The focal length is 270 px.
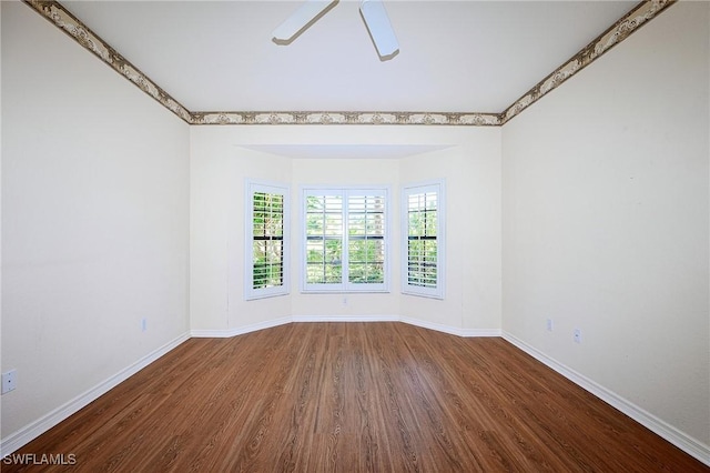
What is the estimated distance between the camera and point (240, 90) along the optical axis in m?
2.85

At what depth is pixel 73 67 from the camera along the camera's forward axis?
1906 mm

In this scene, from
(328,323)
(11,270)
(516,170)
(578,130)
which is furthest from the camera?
(328,323)

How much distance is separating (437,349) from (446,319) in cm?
63

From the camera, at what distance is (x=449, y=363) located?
2.61 meters

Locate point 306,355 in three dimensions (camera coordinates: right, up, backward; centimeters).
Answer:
(-50, -123, -277)

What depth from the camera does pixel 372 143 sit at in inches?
133

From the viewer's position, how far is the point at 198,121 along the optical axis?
3.35 metres

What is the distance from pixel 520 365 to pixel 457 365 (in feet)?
2.00

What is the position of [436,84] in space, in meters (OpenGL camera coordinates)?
(0.83, 1.53, -2.72)

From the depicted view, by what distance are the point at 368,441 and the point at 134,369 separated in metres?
2.23

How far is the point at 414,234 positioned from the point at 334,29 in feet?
8.37

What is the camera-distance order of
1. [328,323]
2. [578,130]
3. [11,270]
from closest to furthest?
[11,270] → [578,130] → [328,323]

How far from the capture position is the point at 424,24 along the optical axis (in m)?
1.95

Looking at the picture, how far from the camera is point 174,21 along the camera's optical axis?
195 centimetres

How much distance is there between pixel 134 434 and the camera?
166cm

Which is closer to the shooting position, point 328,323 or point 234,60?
point 234,60

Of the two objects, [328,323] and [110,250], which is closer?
[110,250]

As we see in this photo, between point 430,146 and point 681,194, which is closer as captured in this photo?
point 681,194

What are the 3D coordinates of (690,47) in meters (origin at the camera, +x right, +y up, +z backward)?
(1.94, 1.09, -1.56)

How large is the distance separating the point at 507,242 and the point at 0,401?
4.26 metres

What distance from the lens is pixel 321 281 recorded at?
12.9 feet

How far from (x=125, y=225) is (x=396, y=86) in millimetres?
2860
